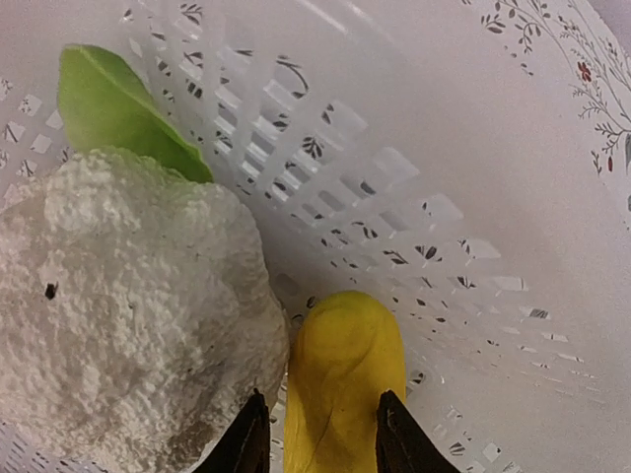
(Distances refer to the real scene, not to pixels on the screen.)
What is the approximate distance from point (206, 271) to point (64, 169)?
46 millimetres

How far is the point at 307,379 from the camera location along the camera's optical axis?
0.10m

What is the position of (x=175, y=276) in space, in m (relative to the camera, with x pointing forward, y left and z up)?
(0.069, 0.031, -0.009)

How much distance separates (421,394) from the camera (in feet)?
0.50

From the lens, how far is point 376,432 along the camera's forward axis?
0.09 m

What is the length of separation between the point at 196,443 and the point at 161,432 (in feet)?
0.06

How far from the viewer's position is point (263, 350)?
94 mm

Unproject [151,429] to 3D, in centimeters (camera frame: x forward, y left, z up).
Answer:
(6.5, 4.0, -4.7)

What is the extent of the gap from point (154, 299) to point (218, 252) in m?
0.02

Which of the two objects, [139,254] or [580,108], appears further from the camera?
[580,108]

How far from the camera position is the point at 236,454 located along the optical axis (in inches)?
2.43

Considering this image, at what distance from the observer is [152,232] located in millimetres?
72

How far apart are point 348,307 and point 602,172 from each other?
20.3cm

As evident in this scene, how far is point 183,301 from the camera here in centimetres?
6.7

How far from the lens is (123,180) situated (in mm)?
70

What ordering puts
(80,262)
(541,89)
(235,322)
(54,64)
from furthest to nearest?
(541,89) → (54,64) → (235,322) → (80,262)

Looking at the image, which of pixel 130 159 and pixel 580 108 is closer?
pixel 130 159
